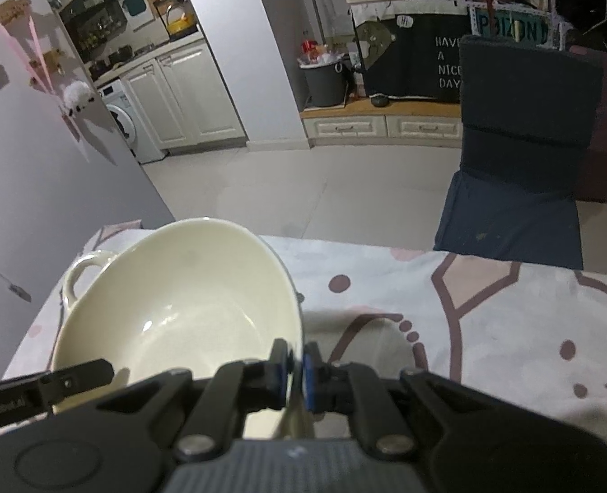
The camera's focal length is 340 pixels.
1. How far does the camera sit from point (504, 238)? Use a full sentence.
Point (504, 238) appears at a camera distance of 74.4 cm.
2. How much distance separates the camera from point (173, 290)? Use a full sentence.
The camera is separated from point (173, 290) by 20.8 cm.
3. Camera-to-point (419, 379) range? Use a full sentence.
Point (419, 379) has a depth from the camera of 8.2 cm.
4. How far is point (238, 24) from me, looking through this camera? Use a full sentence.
Point (238, 24) lies at roughly 155.9 cm from the camera.
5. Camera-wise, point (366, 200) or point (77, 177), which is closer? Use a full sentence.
Of point (366, 200) and point (77, 177), the lower depth value goes to point (77, 177).
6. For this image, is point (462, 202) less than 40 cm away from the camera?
No
